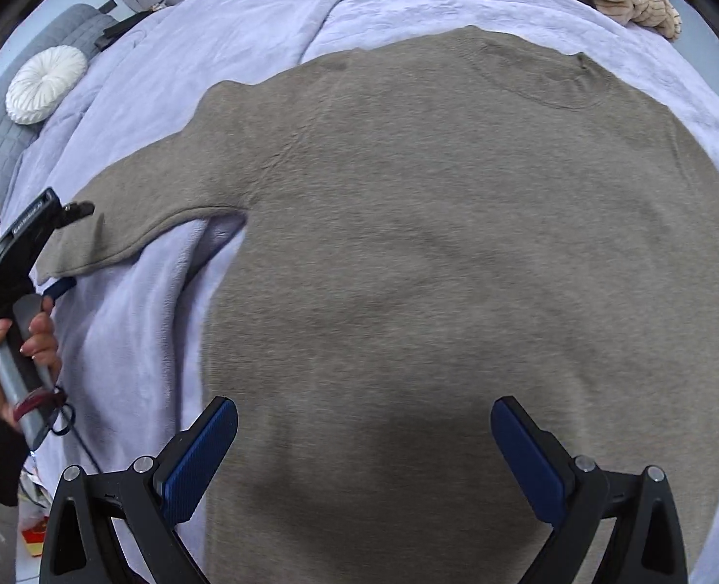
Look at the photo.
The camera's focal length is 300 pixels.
- range to pixel (x=459, y=385): 0.13 meters
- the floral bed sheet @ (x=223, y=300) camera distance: No floral bed sheet visible
- the sweater @ (x=443, y=273) depth from viewpoint: 0.15 meters
- blanket position in the image: (x=140, y=332)
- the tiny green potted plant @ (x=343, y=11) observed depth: Not visible
